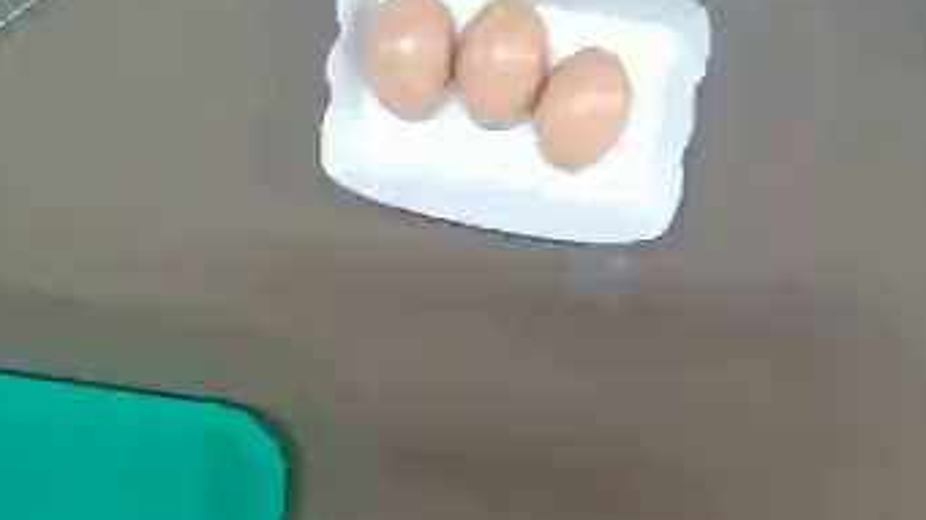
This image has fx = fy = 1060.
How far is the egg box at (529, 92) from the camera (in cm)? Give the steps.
True size ≈ 17.5 cm
Opposite edges: (330, 53), (693, 124)
Size in pixels = √((693 - 330)² + (124 - 53)²) = 370 px
Distance = focal length · true size / size in pixels = 1060 · 17.5 / 370 = 50.1 cm
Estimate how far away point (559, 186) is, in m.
0.512
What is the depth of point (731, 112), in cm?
51.5
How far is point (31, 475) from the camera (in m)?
0.577
